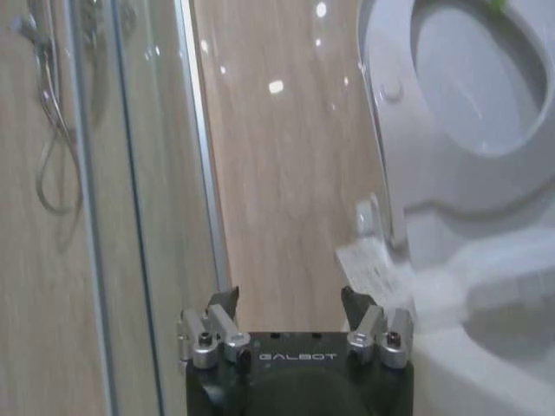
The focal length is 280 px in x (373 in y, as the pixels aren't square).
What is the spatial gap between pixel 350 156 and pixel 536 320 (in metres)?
0.516

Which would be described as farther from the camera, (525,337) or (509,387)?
(525,337)

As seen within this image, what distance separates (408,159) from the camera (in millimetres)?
460

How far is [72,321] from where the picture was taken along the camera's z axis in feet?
2.955

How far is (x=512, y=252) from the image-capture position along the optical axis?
45.2 cm

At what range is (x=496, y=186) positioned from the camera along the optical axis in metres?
0.459

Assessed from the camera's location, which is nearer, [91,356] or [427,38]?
[427,38]

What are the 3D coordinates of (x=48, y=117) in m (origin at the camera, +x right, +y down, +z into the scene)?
(-0.765, -0.234, 0.928)

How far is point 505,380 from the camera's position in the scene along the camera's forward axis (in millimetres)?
281

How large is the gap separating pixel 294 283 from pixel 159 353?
1.361 feet

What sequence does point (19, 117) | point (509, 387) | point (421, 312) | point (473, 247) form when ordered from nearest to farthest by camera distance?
point (509, 387) < point (421, 312) < point (473, 247) < point (19, 117)

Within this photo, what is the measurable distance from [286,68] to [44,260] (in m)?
0.916

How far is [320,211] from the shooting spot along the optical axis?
32.77 inches

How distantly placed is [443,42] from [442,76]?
0.059m

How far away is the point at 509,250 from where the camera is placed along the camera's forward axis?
45.7cm

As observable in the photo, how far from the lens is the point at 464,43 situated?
564 mm

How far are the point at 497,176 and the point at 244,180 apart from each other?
2.007 ft

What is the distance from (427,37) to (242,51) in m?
0.537

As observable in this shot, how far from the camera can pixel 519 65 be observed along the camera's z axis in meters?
0.515

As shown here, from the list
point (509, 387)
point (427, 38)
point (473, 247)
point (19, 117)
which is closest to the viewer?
point (509, 387)

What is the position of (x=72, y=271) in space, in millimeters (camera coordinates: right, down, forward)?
(-674, 148, 910)

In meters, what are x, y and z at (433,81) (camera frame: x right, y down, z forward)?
(0.310, -0.196, 0.561)

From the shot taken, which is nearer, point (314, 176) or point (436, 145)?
point (436, 145)
